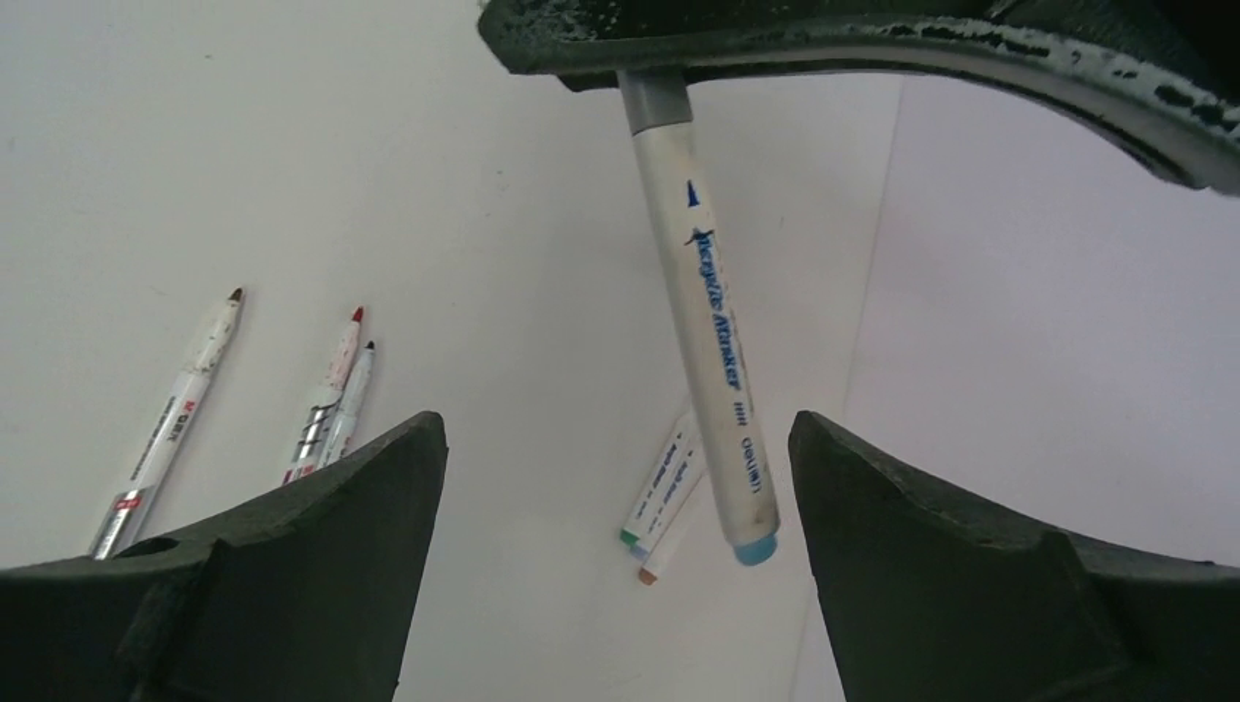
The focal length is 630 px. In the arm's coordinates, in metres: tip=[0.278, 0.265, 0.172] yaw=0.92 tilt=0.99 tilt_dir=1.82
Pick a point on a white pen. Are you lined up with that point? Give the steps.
White pen: at (130, 503)
Going straight down, the gripper lands at: (618, 422)
Offset right in the image ≈ -0.081 m
Offset up in the image ≈ -0.048 m
Image right, in the arm's axes = (cos(yaw), sin(yaw)) = (cos(0.92), sin(0.92)) = (0.606, 0.796)
Image up, in the arm's axes = (-sin(yaw), cos(yaw)) = (-0.796, 0.606)
Move = offset right × image right + offset up × image up = -0.081 × (0.606, 0.796) + (-0.048) × (-0.796, 0.606) = (-0.011, -0.094) m
Goal = tip + move = (0.278, 0.265) + (-0.011, -0.094) = (0.267, 0.171) m
Distance to move = √((-0.011)² + (-0.094)²) = 0.095 m
Lined up (within 0.02 m)? 0.095 ≥ 0.02, so no
